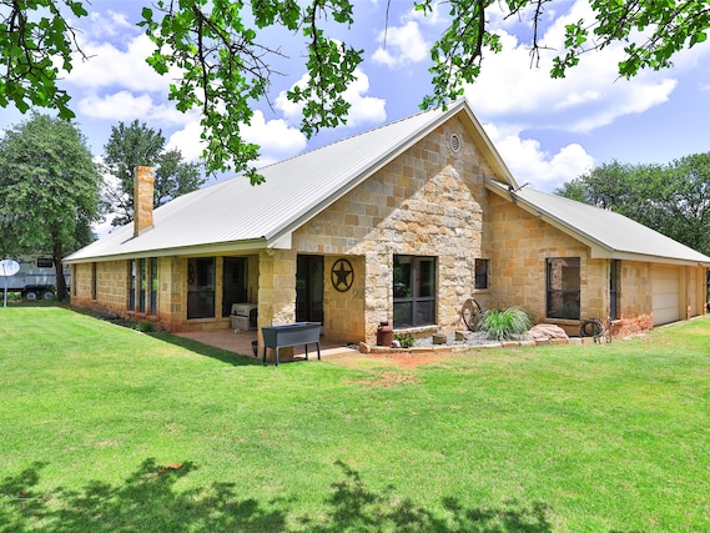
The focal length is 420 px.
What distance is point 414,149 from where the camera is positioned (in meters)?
11.8

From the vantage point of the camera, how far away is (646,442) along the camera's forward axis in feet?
15.9

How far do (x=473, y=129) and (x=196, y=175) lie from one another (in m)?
33.0

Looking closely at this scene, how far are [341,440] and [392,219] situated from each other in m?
7.26

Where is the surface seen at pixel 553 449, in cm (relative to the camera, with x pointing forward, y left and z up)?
(457, -209, -194)

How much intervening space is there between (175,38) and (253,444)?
166 inches

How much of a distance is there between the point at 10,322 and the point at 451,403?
1601cm

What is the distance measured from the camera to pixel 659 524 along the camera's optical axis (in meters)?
3.30

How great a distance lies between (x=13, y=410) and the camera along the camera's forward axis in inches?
213

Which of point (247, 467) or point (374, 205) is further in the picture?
point (374, 205)

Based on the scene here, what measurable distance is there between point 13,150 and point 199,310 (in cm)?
1903

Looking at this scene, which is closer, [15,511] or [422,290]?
[15,511]

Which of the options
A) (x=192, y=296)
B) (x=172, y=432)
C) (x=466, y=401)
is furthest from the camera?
(x=192, y=296)

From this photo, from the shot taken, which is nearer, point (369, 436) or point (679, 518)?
point (679, 518)

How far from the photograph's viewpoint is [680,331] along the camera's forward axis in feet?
49.9

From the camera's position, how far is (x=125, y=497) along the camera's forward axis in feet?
11.2

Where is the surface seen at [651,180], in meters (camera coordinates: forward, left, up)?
(30.68, -20.83, 6.05)

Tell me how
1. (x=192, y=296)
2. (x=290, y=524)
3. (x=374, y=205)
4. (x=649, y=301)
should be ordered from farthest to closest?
(x=649, y=301)
(x=192, y=296)
(x=374, y=205)
(x=290, y=524)

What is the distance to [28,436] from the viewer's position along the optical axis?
4571mm

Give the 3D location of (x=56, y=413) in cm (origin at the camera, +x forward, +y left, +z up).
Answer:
(532, 387, -191)

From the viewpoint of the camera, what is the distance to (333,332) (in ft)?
37.3

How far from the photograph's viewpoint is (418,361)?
9.13m

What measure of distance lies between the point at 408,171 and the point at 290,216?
444 cm
